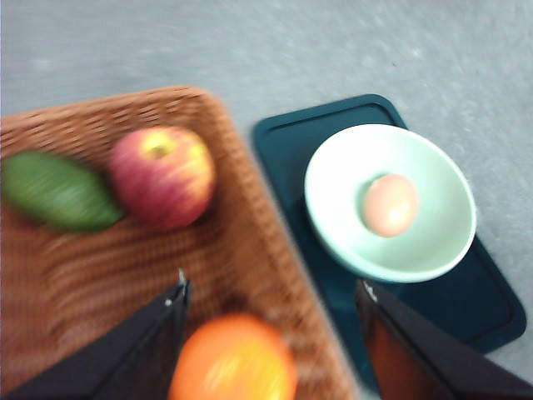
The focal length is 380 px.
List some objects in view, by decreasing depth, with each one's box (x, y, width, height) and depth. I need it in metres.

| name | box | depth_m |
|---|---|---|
| brown egg | [363, 174, 56, 64] | 0.353 |
| light green bowl | [305, 124, 171, 158] | 0.346 |
| dark teal tray | [253, 94, 273, 294] | 0.333 |
| brown woven basket | [1, 87, 354, 313] | 0.278 |
| red yellow apple | [109, 127, 106, 101] | 0.254 |
| orange fruit | [168, 313, 129, 87] | 0.220 |

